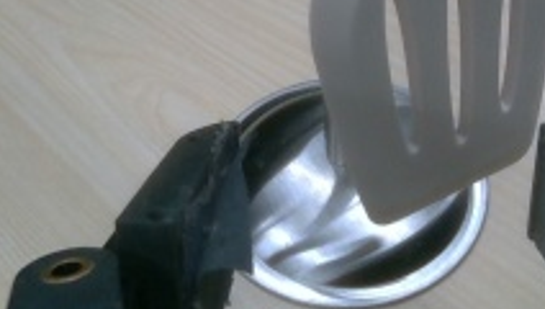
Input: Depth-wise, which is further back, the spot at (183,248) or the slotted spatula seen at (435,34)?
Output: the slotted spatula seen at (435,34)
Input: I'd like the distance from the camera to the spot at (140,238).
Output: 71 mm
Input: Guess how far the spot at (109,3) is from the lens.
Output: 412 mm
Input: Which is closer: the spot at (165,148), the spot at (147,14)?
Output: the spot at (165,148)
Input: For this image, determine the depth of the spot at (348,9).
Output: 115 mm
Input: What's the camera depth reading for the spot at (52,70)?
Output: 370 mm
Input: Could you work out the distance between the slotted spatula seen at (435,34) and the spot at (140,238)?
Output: 86 mm
